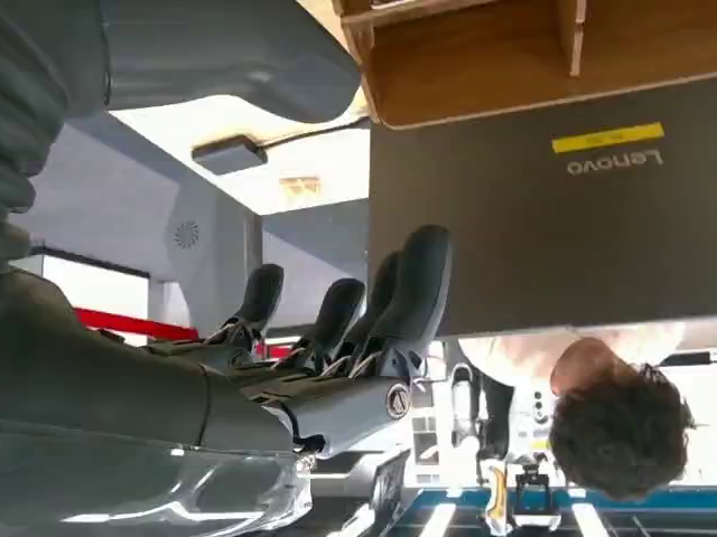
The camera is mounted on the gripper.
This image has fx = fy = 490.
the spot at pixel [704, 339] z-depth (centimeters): 274.1
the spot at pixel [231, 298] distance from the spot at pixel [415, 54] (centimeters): 142.2
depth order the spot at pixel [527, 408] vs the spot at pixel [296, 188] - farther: spot at pixel [527, 408]
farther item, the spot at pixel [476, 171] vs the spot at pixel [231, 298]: spot at pixel [231, 298]
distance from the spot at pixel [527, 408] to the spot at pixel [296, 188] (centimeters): 167.4
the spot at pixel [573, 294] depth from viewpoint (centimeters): 30.4
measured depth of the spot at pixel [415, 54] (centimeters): 26.2
